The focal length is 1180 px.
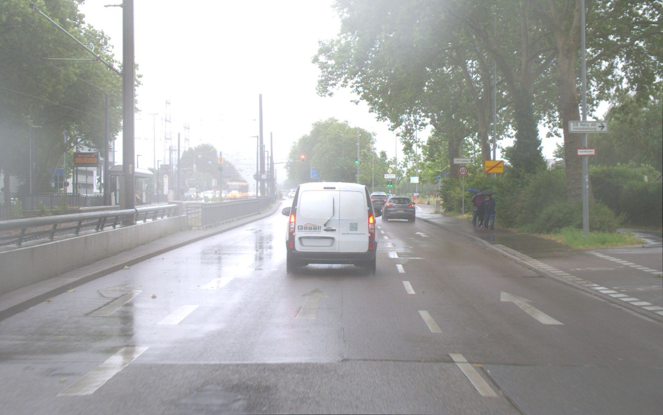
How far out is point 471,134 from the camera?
68722 millimetres

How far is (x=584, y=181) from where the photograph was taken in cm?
4079

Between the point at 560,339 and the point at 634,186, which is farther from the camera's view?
the point at 634,186

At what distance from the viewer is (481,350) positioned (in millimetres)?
11794

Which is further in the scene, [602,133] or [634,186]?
[634,186]

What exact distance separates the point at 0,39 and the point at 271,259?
167ft

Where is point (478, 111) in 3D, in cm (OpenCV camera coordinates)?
(832, -507, 6584)

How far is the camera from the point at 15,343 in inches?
464

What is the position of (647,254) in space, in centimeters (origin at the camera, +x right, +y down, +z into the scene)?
(776, 123, 2885)

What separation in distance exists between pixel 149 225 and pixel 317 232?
9.26 meters

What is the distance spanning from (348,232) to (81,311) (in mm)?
7881

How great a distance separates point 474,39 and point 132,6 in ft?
108

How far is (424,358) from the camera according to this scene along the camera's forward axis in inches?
429

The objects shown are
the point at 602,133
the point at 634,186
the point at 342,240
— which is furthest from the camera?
the point at 634,186

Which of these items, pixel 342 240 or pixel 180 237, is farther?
pixel 180 237

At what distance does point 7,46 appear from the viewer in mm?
68760

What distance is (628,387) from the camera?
9.64m

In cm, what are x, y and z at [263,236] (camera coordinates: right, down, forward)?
(-121, 60, 2178)

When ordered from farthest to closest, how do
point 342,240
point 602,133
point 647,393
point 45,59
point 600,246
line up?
point 45,59
point 602,133
point 600,246
point 342,240
point 647,393

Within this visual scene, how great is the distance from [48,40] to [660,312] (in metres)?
58.8

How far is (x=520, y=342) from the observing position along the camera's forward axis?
12380 millimetres

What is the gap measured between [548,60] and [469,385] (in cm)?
4417

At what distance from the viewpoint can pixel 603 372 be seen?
34.0 ft
